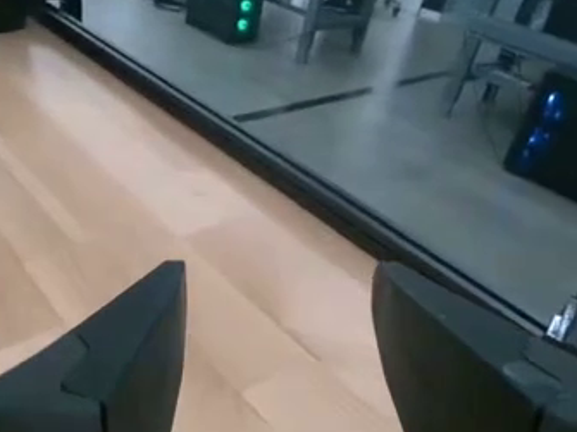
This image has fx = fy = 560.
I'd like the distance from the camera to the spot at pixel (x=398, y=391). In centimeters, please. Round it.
I'd estimate 9 cm.

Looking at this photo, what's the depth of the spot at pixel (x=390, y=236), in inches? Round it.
Looks like 16 in.

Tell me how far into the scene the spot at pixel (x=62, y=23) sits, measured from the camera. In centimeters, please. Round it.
60 cm.

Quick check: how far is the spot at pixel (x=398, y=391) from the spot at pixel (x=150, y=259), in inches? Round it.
That's roughly 10 in.

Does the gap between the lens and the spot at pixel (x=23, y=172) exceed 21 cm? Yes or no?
yes

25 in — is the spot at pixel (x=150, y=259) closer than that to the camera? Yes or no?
yes

